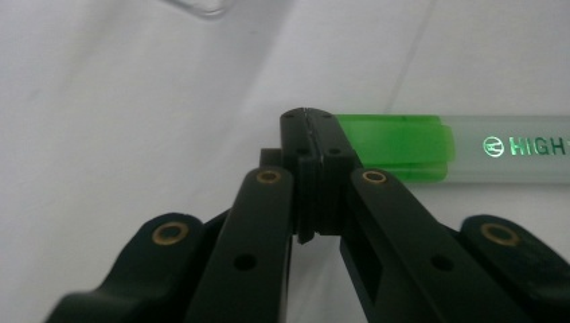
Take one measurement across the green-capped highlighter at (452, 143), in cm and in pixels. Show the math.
Physical size ≈ 2.5 cm
Edges: (452, 180), (453, 116)
Apparent size = sqrt((453 - 452)^2 + (180 - 116)^2) = 64 px
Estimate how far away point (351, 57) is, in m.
0.12
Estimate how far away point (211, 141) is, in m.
0.11
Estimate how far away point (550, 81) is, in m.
0.12
